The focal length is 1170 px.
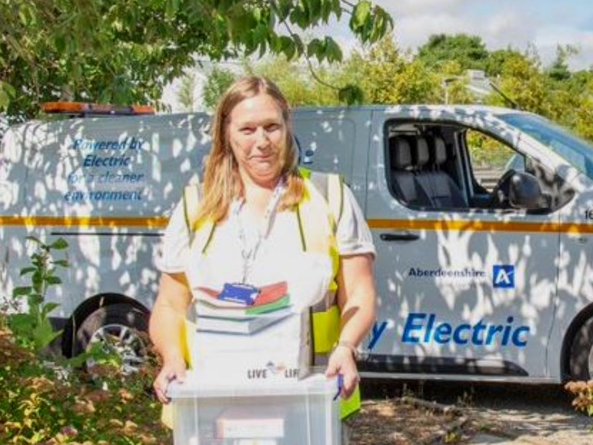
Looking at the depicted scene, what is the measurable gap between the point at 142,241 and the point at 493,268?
2395 mm

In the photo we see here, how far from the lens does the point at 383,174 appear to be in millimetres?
7490

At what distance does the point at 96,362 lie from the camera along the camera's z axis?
531cm

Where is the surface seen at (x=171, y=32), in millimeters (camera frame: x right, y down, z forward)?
(-790, -1200, 7425)

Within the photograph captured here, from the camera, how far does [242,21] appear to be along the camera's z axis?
4643mm

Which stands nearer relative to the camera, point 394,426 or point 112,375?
point 112,375

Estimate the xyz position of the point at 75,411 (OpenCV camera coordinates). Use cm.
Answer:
(-84, 72, 447)

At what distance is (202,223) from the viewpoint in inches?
121

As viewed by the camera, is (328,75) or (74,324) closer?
(74,324)

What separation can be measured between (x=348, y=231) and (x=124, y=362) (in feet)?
13.4

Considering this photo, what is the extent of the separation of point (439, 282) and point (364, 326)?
435 centimetres

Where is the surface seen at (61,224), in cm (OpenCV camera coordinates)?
(-164, 1, 819)

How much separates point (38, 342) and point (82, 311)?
3.06 m

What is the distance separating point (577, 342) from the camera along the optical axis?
7.14m

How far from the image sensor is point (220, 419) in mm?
2780

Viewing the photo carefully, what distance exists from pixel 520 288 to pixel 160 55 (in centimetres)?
483

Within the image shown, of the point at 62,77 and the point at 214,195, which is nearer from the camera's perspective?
the point at 214,195

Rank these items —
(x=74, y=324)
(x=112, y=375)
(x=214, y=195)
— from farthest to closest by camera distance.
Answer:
(x=74, y=324), (x=112, y=375), (x=214, y=195)

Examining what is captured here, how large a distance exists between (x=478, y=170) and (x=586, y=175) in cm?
228

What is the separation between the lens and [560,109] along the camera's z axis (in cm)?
3317

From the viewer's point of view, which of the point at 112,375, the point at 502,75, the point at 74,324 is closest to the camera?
the point at 112,375

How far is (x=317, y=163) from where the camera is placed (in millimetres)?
7599

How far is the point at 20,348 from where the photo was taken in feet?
15.7
